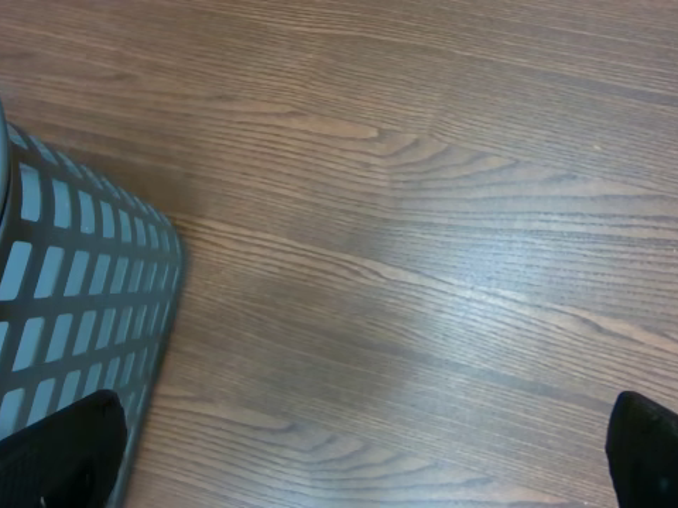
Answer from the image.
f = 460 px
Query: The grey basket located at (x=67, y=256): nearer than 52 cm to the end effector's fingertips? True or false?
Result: True.
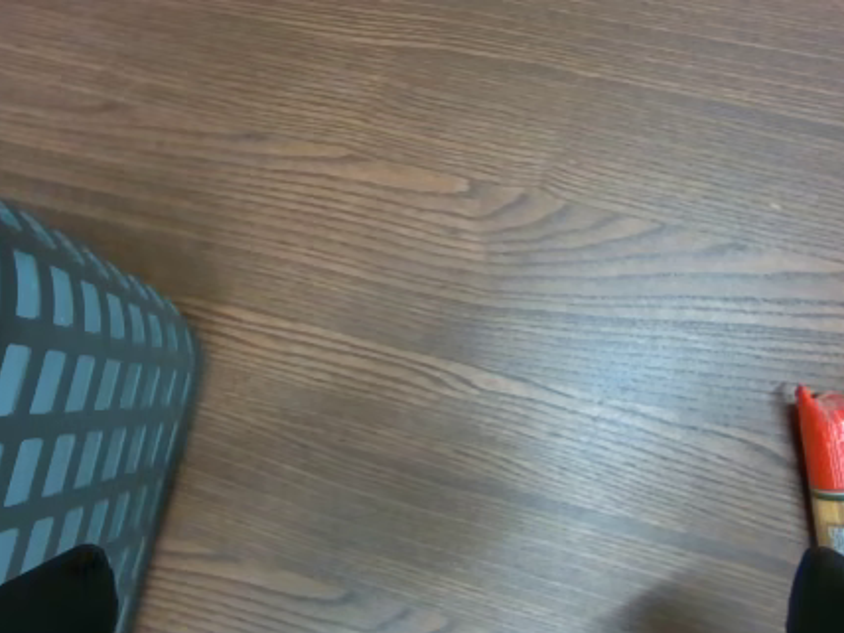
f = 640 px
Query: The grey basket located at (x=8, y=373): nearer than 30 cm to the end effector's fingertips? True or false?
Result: True.
